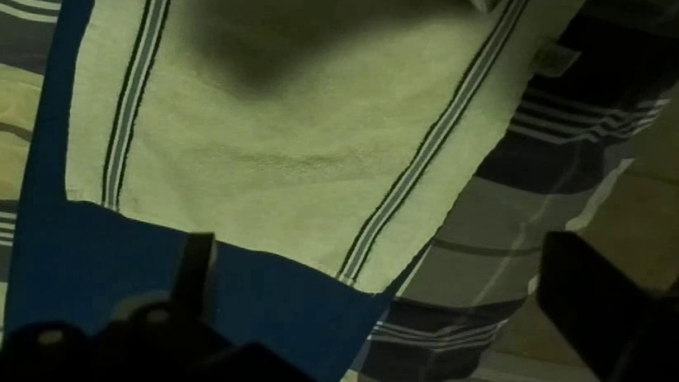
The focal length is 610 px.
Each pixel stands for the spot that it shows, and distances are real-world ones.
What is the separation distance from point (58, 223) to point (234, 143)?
0.20 metres

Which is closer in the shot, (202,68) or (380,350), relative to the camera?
(202,68)

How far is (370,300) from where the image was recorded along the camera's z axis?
0.62 m

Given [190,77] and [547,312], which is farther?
[190,77]

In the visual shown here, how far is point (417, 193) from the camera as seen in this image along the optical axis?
538 mm

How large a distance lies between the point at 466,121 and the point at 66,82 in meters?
0.32

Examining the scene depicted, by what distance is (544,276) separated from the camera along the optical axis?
16.8cm

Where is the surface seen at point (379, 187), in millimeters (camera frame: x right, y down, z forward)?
(33, -3, 533)

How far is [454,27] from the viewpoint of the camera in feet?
1.45

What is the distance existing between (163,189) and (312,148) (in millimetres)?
140

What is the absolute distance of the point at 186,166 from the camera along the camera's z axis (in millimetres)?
510

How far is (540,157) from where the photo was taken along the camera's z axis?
51.9 cm

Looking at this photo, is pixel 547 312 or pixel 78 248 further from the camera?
pixel 78 248

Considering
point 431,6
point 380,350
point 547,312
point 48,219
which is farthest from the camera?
point 380,350

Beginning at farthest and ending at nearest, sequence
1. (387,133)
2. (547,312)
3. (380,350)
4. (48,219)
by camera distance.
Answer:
(380,350), (48,219), (387,133), (547,312)

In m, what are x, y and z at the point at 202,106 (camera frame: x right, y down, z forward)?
(-0.109, -0.067, 0.472)

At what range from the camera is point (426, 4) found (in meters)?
0.43

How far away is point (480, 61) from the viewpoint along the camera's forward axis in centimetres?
46.0

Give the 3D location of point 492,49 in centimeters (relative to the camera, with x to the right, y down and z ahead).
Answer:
(11.0, -10.3, 45.5)

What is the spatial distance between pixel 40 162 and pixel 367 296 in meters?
0.34

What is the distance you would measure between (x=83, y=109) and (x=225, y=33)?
5.43 inches

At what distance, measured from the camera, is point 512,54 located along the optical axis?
0.46m

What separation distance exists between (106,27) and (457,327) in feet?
1.46
